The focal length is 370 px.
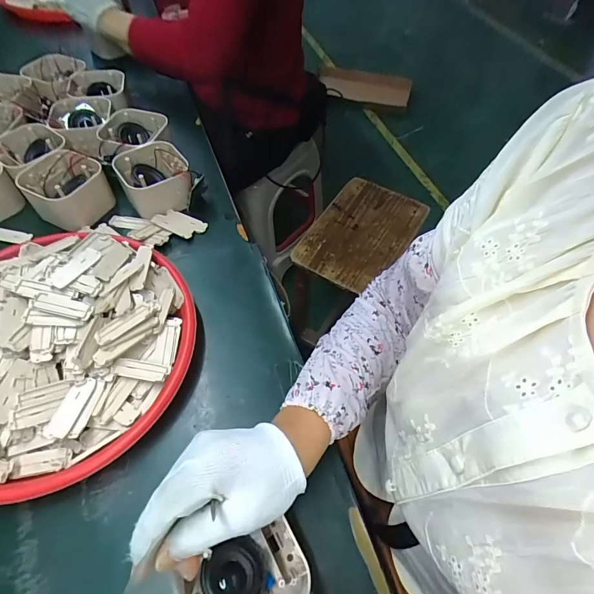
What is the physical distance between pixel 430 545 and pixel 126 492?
0.859 feet

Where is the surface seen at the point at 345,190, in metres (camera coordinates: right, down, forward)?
(0.122, -0.265, 0.913)

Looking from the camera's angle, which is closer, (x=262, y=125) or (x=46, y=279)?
(x=46, y=279)

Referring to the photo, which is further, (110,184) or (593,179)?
(110,184)

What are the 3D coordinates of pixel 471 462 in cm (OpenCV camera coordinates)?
(10.9, 10.4, 23.0)

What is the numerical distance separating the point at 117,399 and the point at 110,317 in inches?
3.48

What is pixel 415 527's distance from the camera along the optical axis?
277 mm

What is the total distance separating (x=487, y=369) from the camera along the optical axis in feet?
0.790

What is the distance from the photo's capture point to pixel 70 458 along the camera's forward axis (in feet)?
1.110

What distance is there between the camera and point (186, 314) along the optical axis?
407 mm

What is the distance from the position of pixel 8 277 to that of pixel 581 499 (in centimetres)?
50.7

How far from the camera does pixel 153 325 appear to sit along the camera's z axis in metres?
0.393

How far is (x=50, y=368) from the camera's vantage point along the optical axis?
14.25 inches

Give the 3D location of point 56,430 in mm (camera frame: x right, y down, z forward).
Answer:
(-217, 121, 330)

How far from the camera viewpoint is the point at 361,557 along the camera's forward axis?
0.319m

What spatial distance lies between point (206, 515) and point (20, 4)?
1.181m

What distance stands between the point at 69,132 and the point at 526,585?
0.706 m

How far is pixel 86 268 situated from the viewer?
1.316ft

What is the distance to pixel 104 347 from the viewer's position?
371 millimetres

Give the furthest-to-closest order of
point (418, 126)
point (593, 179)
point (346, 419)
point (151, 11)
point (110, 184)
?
point (418, 126), point (151, 11), point (110, 184), point (346, 419), point (593, 179)

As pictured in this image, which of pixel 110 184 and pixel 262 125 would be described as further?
pixel 262 125

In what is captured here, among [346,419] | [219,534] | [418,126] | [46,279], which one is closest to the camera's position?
[219,534]

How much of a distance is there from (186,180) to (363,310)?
0.294m
